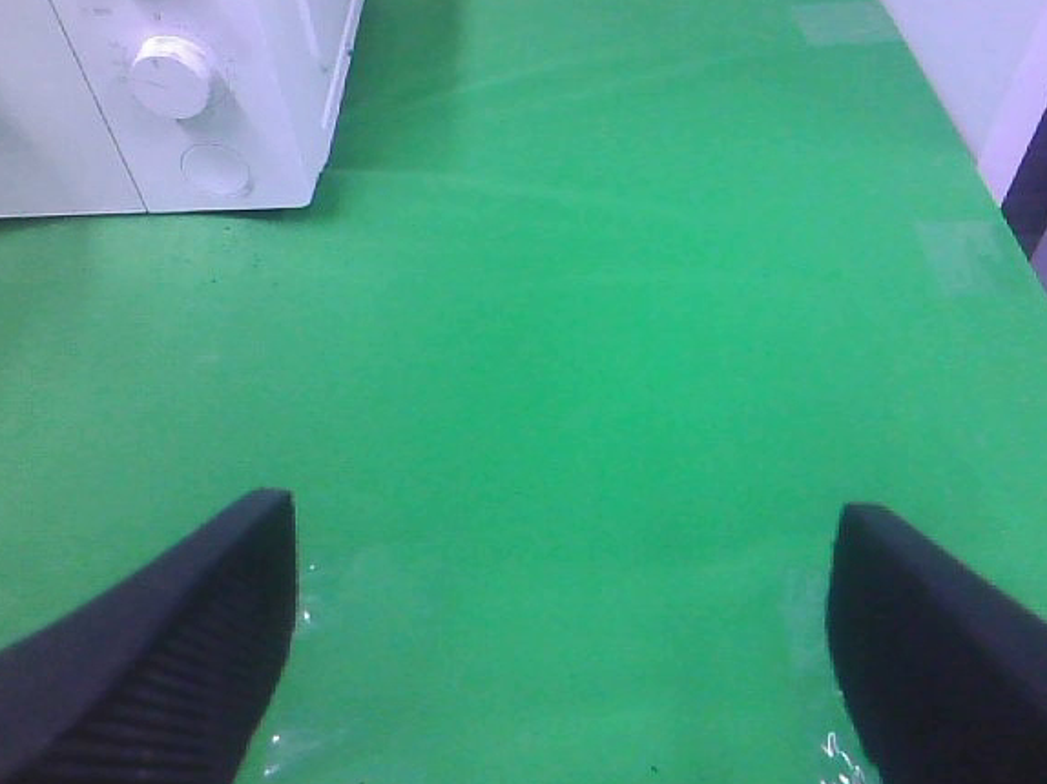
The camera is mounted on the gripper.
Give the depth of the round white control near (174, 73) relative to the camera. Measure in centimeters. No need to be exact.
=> Estimated at 43cm.
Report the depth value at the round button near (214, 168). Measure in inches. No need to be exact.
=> 19in or so.
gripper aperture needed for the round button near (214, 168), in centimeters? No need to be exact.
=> Best guess: 3cm.
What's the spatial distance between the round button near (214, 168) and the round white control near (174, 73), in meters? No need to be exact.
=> 0.07m or so.
